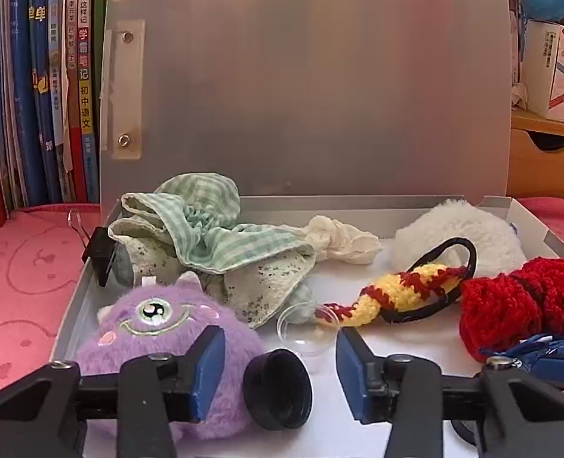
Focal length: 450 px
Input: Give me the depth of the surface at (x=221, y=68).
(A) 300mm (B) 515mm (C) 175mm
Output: A
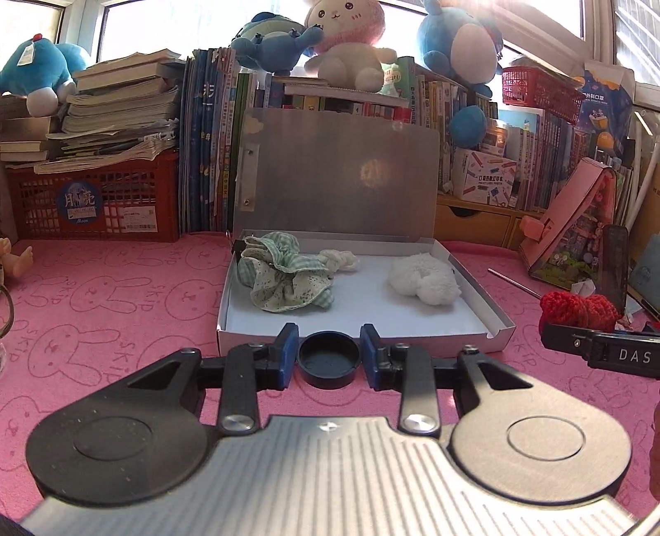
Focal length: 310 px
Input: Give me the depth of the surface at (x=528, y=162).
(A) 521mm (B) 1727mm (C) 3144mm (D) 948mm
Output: A
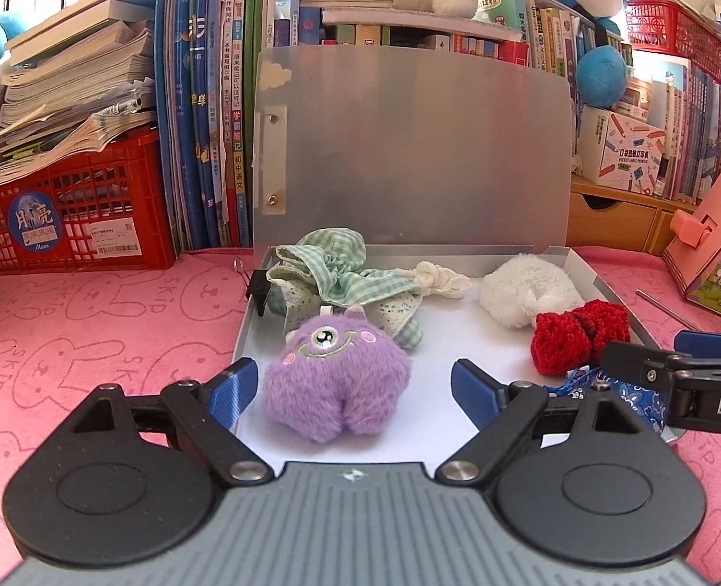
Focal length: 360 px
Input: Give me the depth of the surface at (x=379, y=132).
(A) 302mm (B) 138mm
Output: A
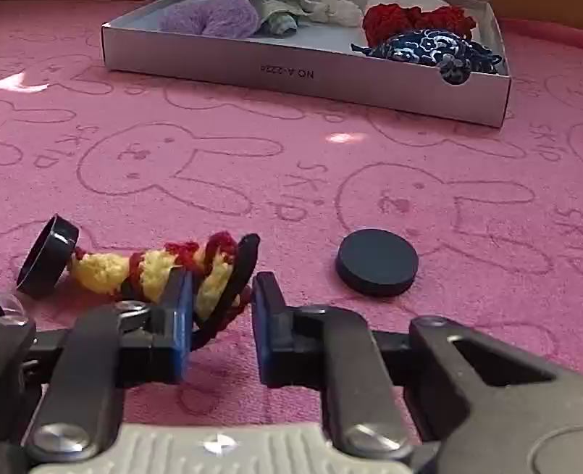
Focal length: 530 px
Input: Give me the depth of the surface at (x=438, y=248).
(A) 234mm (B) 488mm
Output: A
